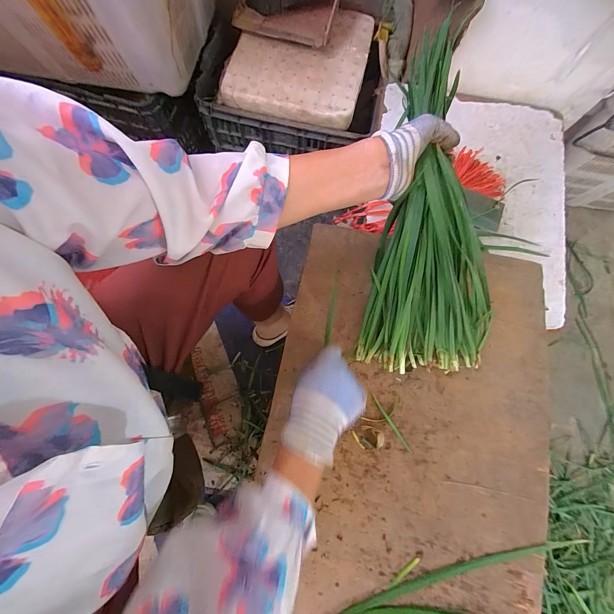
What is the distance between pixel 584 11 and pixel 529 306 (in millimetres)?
579

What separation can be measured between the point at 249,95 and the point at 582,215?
1207 millimetres

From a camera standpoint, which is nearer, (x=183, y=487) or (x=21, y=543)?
(x=21, y=543)

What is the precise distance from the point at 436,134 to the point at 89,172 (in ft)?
1.127

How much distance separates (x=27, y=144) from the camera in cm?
16.2

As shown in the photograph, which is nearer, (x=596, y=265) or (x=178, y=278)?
(x=178, y=278)

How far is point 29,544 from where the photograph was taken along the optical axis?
14.3cm

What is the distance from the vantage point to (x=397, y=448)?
1.258 feet

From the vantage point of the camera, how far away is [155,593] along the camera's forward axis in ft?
0.697

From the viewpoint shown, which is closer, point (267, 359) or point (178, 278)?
point (178, 278)

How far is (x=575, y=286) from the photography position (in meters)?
0.925

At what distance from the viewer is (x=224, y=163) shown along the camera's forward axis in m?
0.265

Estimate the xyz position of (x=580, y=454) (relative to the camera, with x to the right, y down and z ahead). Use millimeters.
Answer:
(833, 448, 807)

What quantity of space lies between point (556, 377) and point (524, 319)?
2.136 feet

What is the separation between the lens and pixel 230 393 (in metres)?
0.750

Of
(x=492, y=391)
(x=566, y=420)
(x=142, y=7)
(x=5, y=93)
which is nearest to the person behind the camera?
(x=5, y=93)

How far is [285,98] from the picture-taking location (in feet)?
2.100

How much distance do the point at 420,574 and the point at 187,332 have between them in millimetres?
450

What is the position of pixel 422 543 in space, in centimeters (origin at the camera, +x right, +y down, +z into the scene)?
(15.7, 32.0, 35.9)

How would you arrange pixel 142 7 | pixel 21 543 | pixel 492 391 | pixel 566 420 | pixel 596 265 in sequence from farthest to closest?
pixel 596 265, pixel 566 420, pixel 142 7, pixel 492 391, pixel 21 543

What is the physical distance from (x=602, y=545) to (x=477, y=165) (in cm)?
110.4

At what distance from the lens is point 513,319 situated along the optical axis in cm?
42.1

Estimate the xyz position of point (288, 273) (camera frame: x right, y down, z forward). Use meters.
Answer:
(-0.060, -0.110, 0.860)
